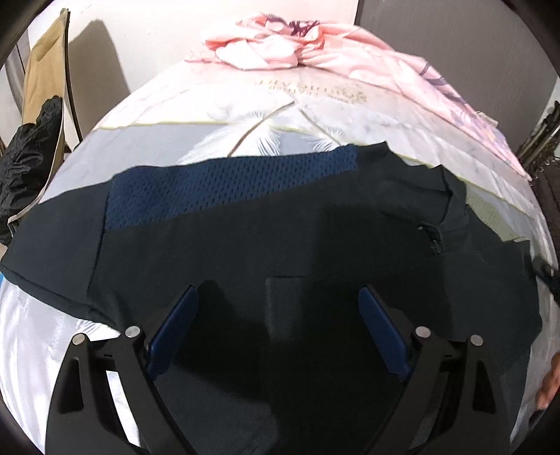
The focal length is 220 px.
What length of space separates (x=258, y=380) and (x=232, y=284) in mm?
56

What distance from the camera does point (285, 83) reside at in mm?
294

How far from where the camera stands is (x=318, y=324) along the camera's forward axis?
0.11 meters

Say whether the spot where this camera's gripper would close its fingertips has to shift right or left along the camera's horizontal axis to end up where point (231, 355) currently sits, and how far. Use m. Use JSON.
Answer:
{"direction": "left", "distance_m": 0.024}

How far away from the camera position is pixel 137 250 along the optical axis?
0.414 feet

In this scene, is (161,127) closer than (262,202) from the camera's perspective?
No

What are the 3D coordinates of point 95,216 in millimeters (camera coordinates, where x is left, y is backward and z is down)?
(158, -137, -12)

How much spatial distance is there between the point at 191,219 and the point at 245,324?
0.08 meters

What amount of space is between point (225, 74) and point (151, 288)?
389 mm

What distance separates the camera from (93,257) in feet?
0.39

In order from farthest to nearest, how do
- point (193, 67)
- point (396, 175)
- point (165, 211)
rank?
point (193, 67), point (396, 175), point (165, 211)

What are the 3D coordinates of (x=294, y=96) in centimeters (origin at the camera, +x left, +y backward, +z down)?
(-2.4, -26.8, -19.4)

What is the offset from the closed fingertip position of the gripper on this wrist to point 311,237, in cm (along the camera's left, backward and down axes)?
(-2.2, -0.7, -3.1)

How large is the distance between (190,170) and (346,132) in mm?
178

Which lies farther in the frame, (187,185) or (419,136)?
(419,136)

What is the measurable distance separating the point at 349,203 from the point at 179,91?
33.4 centimetres

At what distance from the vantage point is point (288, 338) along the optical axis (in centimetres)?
10.5

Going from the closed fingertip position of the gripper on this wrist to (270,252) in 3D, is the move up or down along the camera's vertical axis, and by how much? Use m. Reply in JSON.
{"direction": "up", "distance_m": 0.022}

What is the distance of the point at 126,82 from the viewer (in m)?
0.53

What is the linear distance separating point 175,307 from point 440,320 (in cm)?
16.3

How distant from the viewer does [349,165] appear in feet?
0.58

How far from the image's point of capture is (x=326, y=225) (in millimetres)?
143

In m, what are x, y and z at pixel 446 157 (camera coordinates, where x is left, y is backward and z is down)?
(-0.246, -0.229, -0.107)

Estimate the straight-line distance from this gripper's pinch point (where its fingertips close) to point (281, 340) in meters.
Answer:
0.04

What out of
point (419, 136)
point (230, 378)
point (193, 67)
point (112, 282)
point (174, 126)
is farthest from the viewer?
point (193, 67)

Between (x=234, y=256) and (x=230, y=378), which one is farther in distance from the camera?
(x=234, y=256)

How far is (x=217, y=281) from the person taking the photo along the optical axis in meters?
0.12
